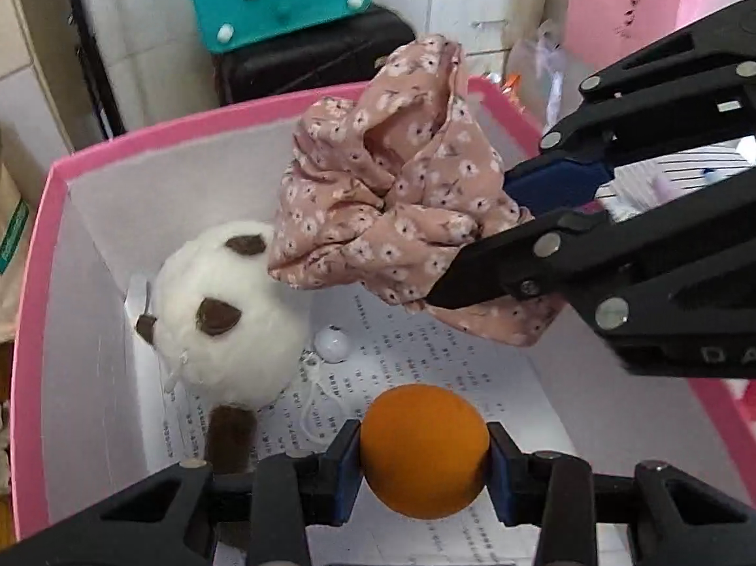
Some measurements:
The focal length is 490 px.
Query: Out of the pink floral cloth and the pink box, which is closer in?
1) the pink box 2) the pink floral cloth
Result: 2) the pink floral cloth
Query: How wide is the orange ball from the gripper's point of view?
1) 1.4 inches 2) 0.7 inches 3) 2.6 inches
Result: 1) 1.4 inches
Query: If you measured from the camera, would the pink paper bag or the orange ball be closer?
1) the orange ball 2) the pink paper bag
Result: 1) the orange ball
